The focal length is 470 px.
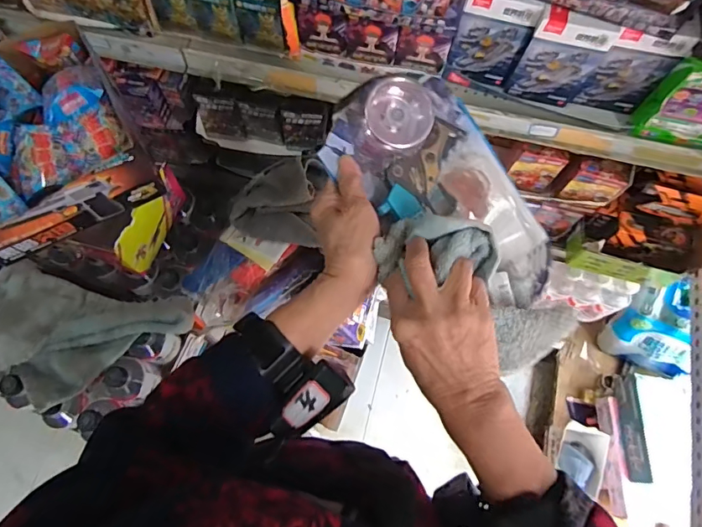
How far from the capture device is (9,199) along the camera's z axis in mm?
540

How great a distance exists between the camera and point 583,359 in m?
1.343

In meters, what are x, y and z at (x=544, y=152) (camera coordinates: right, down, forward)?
(0.298, -0.174, 0.746)

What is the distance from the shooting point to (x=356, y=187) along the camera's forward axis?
386 mm

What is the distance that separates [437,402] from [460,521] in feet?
0.285

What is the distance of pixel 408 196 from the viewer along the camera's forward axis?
397 millimetres

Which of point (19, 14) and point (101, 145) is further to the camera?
point (19, 14)

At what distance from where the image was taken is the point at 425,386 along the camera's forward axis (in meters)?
0.348

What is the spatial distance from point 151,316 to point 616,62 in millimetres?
734

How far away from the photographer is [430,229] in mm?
369

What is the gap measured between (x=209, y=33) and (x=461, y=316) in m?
0.613

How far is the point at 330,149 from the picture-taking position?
398mm

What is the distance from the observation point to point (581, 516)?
0.985ft

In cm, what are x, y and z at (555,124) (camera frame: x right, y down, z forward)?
(29.2, -20.1, 69.1)

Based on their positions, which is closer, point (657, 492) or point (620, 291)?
point (620, 291)

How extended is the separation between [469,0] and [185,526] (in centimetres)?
62.8

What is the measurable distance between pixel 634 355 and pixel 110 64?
4.464ft

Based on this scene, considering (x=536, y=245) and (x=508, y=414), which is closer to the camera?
(x=508, y=414)

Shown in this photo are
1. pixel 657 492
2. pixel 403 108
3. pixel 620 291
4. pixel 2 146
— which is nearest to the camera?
pixel 403 108

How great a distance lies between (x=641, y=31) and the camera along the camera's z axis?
1.871 feet

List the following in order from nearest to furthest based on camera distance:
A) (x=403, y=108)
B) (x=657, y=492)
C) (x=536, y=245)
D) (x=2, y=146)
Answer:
(x=403, y=108) → (x=536, y=245) → (x=2, y=146) → (x=657, y=492)

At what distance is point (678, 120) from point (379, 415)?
3.248ft

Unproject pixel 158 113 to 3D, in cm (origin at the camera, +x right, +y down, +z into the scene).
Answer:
(-34.6, -26.9, 82.0)
